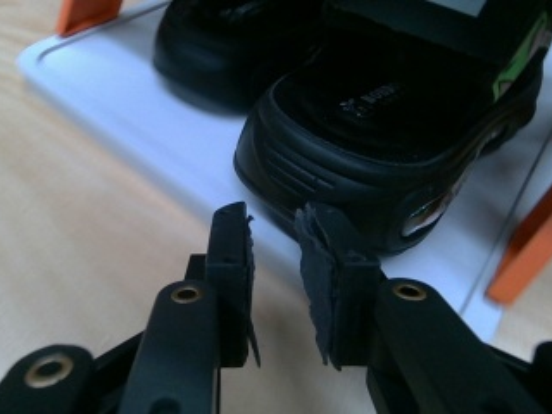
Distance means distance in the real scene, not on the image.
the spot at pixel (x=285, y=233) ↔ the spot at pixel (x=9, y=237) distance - 10 centimeters
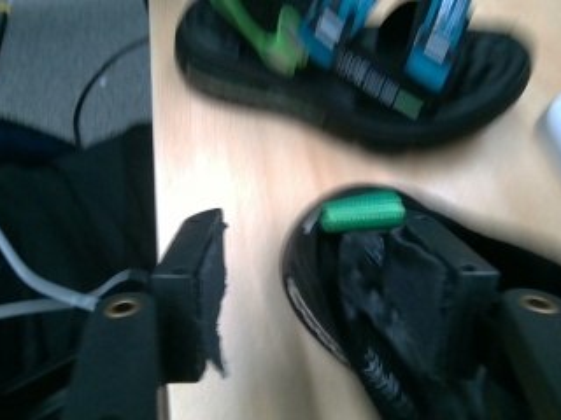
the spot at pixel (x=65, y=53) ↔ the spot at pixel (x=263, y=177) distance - 120 centimeters
